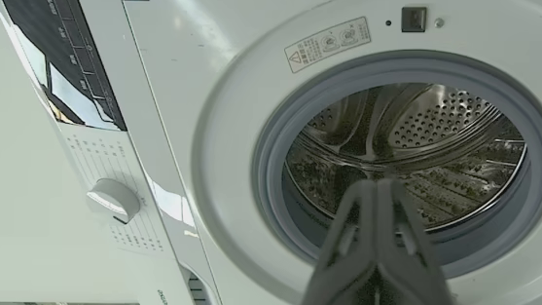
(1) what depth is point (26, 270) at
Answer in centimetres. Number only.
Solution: 171
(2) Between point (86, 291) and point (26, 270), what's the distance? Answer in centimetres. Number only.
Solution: 19
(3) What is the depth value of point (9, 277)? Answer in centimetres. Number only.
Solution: 176
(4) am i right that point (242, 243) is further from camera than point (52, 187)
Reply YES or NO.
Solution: NO
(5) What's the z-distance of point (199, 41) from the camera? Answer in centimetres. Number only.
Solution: 44
